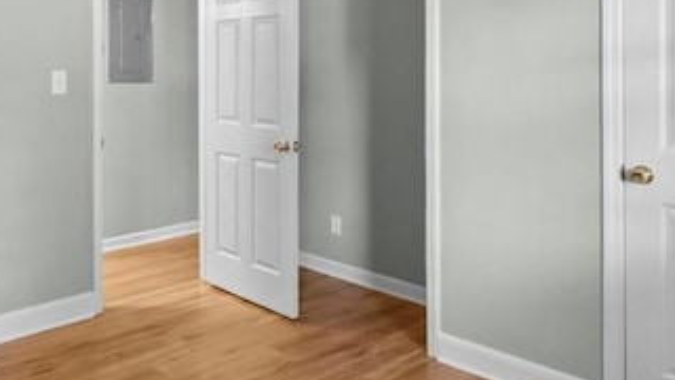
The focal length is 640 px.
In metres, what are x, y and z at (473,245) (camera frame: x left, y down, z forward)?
(-0.59, 0.24, 3.12)

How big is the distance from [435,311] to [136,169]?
8.79ft

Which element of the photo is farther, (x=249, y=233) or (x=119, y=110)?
(x=119, y=110)

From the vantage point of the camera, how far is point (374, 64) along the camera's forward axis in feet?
13.3

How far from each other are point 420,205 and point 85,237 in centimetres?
195

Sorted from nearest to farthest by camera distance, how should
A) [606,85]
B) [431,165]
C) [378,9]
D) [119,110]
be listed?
1. [606,85]
2. [431,165]
3. [378,9]
4. [119,110]

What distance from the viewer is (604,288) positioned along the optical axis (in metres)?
2.78

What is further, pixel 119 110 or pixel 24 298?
pixel 119 110

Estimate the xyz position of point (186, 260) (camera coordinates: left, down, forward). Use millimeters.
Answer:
(1092, 509, 4582)

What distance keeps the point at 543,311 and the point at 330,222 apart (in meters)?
1.75

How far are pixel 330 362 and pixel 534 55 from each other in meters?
1.62

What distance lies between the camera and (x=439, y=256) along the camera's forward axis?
3.24 metres

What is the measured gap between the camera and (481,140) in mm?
3020

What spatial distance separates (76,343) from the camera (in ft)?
10.2

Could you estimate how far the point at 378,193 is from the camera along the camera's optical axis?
4160 mm

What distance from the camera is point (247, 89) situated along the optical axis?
3590 mm

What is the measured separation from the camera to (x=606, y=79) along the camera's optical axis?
265 cm

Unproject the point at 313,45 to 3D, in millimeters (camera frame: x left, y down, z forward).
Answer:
(168, -981, 4311)

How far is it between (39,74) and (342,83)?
76.9 inches

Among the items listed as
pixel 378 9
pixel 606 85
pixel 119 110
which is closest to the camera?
pixel 606 85

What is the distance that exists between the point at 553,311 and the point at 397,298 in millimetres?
1288

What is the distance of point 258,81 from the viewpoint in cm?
353

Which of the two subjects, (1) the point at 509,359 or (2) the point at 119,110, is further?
(2) the point at 119,110
